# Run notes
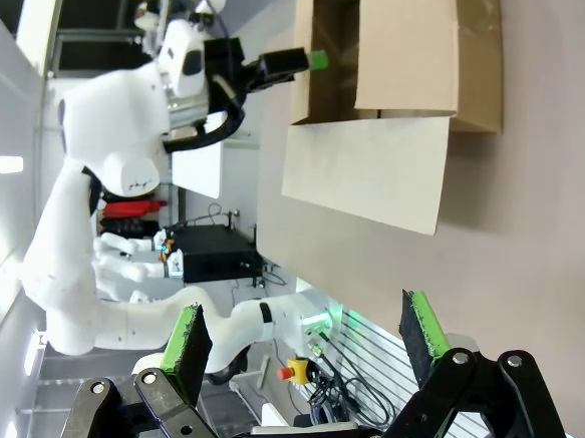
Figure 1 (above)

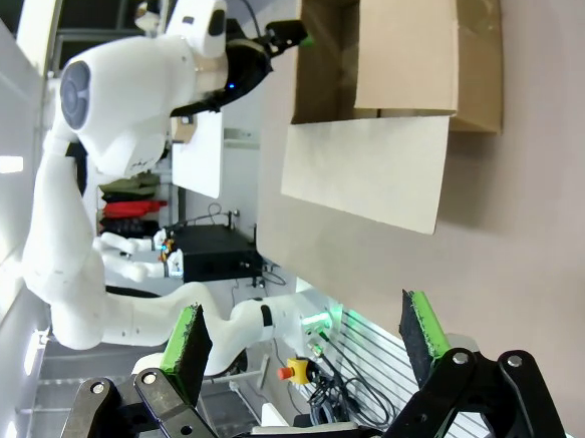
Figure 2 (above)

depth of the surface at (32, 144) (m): 3.92
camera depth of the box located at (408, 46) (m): 0.35
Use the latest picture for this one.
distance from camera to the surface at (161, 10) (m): 3.52
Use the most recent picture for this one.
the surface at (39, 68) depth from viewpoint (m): 3.72
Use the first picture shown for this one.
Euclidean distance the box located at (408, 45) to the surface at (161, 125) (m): 0.29
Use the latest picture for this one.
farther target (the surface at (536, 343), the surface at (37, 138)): surface at (37, 138)
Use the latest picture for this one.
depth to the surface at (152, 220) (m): 4.07
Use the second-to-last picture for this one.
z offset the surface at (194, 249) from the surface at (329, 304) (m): 1.48
